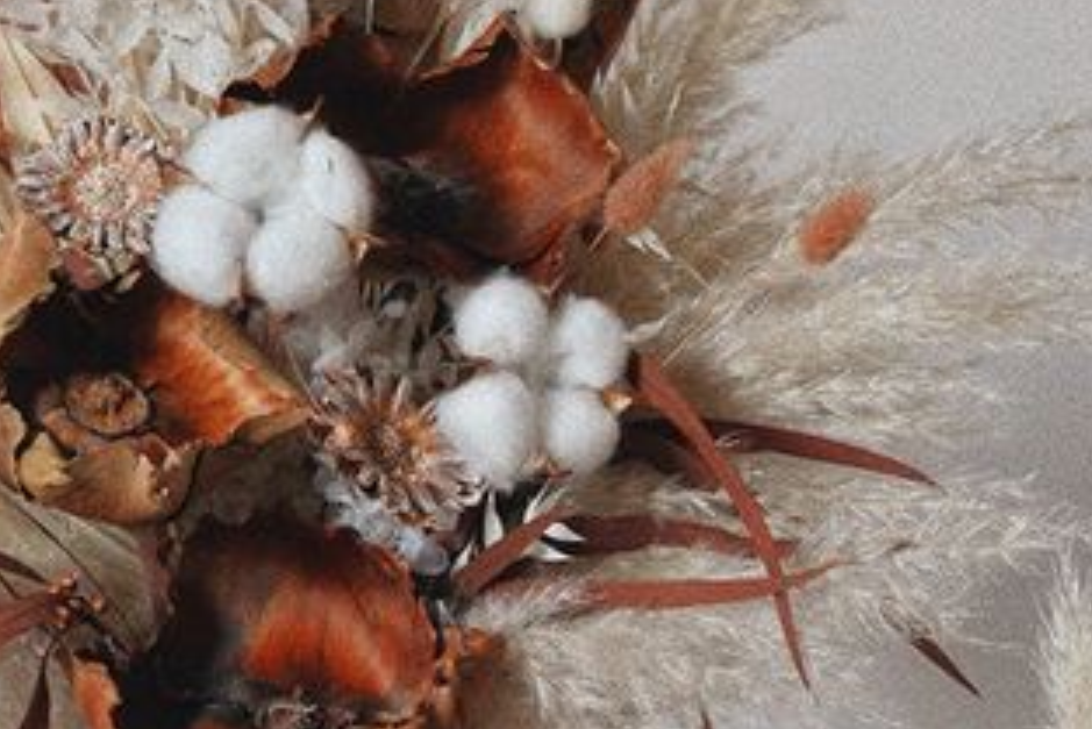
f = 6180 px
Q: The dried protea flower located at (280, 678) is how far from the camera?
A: 5.0 feet.
